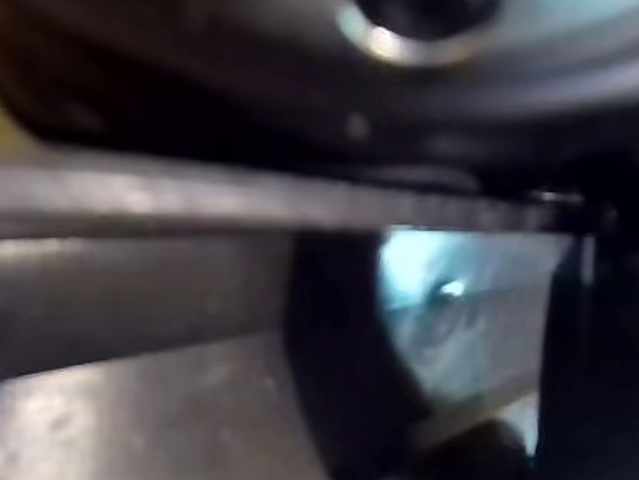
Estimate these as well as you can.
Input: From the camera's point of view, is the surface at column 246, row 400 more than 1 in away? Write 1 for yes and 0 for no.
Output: 1
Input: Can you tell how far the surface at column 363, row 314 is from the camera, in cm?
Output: Approx. 6.7 cm.
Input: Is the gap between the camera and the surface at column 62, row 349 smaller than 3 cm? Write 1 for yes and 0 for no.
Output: 0
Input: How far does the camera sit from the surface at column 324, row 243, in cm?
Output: Approx. 6.2 cm.
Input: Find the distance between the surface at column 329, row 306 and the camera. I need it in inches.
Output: Approx. 2.5 in.
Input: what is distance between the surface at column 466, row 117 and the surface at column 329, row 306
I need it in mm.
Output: Approx. 31 mm.
